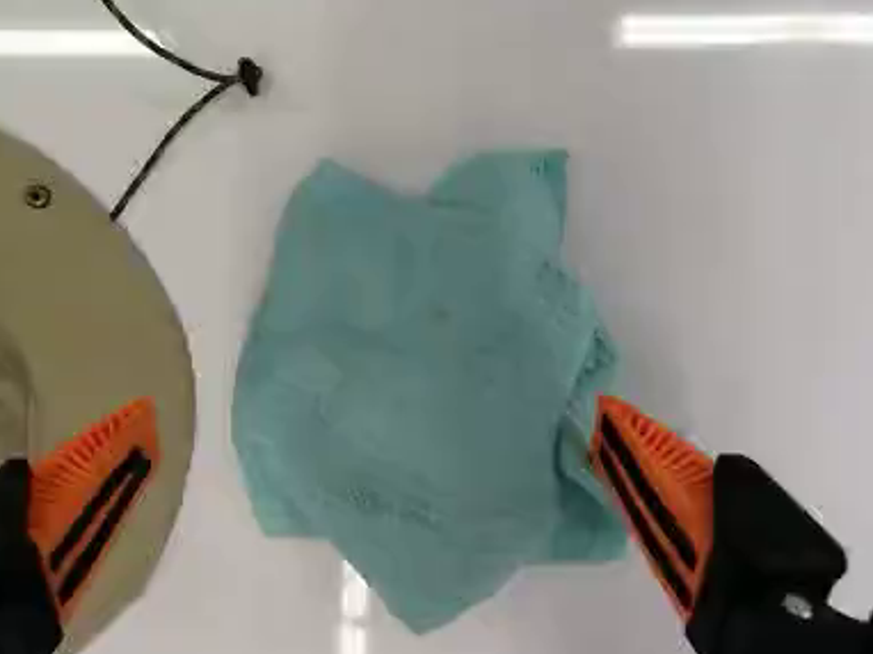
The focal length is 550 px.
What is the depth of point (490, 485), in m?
0.230
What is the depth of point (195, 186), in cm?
27.9
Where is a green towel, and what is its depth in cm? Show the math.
Location: (417, 385)
Endpoints: (411, 192), (438, 628)
Span in the image = sqrt((438 - 411)^2 + (628 - 192)^2) = 437 px
Real span ≈ 19.7 cm
Distance from the camera = focal length * real span / span in the image = 550 * 19.7 / 437 = 24.8 cm
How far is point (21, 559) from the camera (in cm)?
11.1
